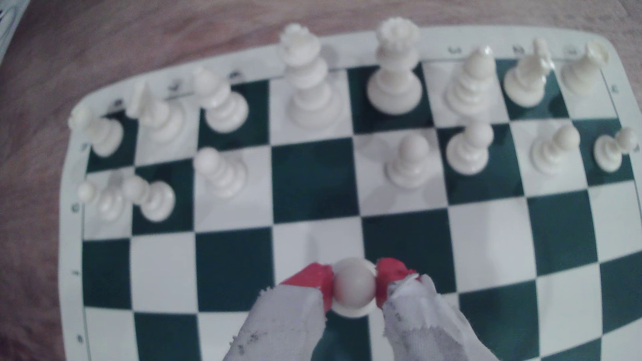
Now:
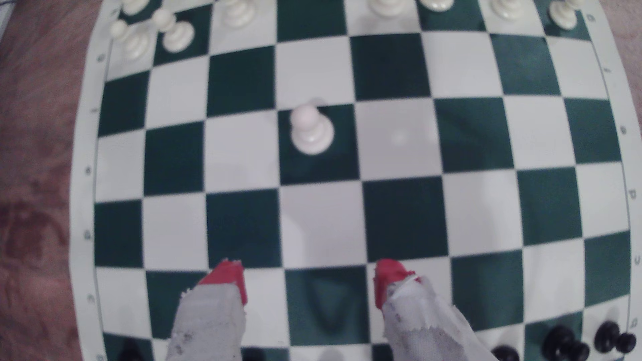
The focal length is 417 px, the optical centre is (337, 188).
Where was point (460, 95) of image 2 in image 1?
[490, 286]
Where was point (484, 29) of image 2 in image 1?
[521, 193]
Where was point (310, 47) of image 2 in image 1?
[316, 233]
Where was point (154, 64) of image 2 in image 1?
[134, 232]
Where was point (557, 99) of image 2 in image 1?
[593, 267]
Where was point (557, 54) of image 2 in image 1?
[598, 209]
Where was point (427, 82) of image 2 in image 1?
[454, 275]
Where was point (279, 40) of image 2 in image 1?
[277, 221]
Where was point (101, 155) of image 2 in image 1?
[92, 327]
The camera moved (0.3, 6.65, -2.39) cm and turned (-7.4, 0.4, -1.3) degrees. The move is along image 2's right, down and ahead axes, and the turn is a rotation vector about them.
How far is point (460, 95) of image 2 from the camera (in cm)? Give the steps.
Match in image 1: (490, 286)
Lens distortion: too large to triangulate
Depth ≈ 18.6 cm
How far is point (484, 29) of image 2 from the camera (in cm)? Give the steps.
Match in image 1: (521, 193)
Lens distortion: too large to triangulate
Depth ≈ 19.0 cm
